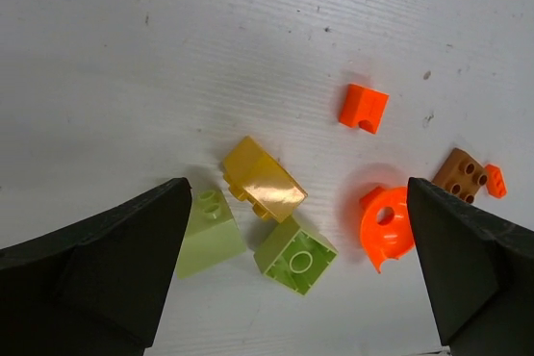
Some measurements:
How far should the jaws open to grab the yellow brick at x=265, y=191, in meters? 0.025 m
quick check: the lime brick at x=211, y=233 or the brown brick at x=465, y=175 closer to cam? The lime brick
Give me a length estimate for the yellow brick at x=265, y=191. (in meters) 0.044 m
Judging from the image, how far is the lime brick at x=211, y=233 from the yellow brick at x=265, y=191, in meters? 0.029 m
